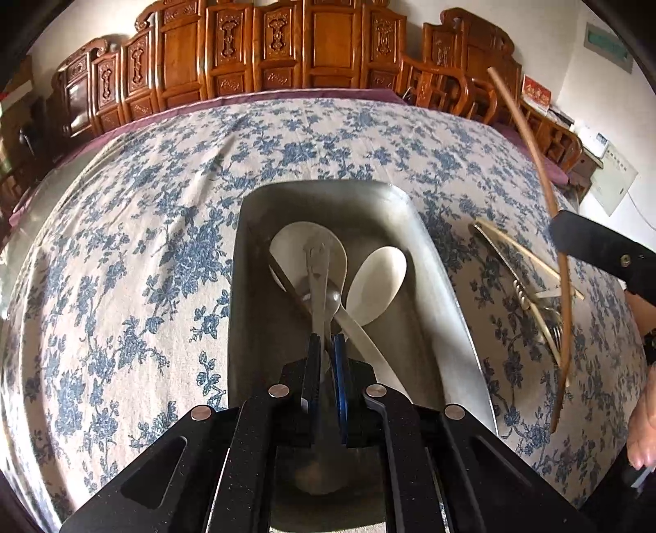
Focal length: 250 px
Operator: The steel spoon at x=333, y=302 or the metal tray at x=446, y=287: which one is farther away from the camera?
Robot: The steel spoon is more distant.
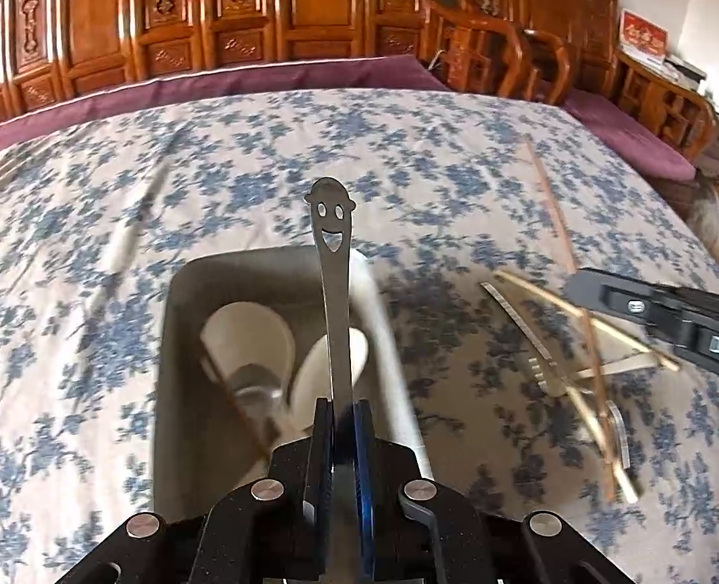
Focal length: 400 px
Operator: The surface at x=121, y=44 or the surface at x=568, y=310: which one is farther away from the camera?
Robot: The surface at x=121, y=44 is more distant.
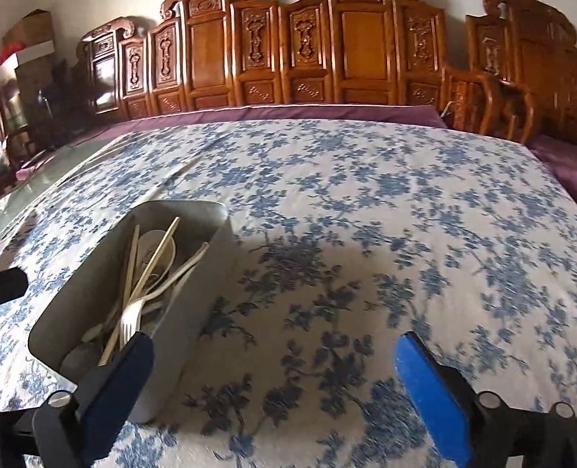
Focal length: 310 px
Operator: The tray at x=197, y=294 or the surface at x=95, y=122: which one is farther away from the camera?
Robot: The surface at x=95, y=122 is more distant.
